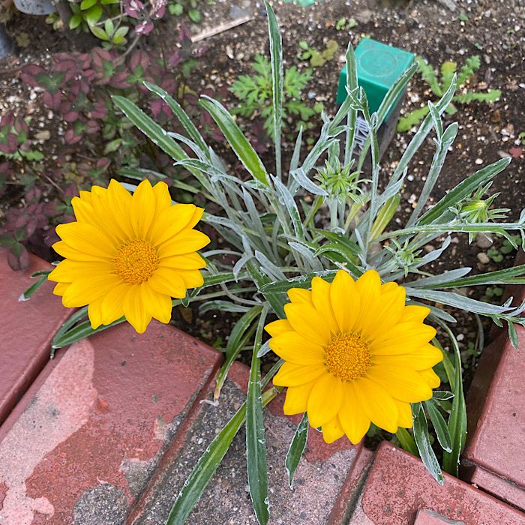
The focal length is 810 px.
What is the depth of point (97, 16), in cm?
58.5
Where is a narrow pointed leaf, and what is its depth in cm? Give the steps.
Location: (235, 139)
Edges: (205, 97), (268, 184)
Size in pixels = √((268 − 205)² + (184 − 97)²) = 107 px
True size ≈ 5.7 cm
Depth = focal length × true size ÷ size in pixels = 810 × 5.7 ÷ 107 = 43.1 cm
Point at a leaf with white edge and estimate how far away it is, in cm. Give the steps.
Location: (455, 412)
Edges: (451, 330), (455, 475)
Size in pixels = √((455 − 451)² + (475 − 330)²) = 145 px
True size ≈ 8.2 cm
Depth = focal length × true size ÷ size in pixels = 810 × 8.2 ÷ 145 = 45.8 cm
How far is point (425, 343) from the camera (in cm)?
36.4
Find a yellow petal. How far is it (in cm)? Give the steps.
Location: (412, 358)
Edges: (374, 361), (442, 355)
Size in pixels = √((442 − 374)² + (361 − 355)²) = 68 px
True size ≈ 3.1 cm
Depth = focal length × true size ÷ size in pixels = 810 × 3.1 ÷ 68 = 36.9 cm
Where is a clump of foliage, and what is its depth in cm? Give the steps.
Location: (444, 85)
Edges: (397, 122), (478, 68)
Size in pixels = √((478 − 397)² + (122 − 68)²) = 97 px
True size ≈ 7.1 cm
Depth = focal length × true size ÷ size in pixels = 810 × 7.1 ÷ 97 = 59.3 cm
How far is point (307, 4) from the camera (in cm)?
62.9
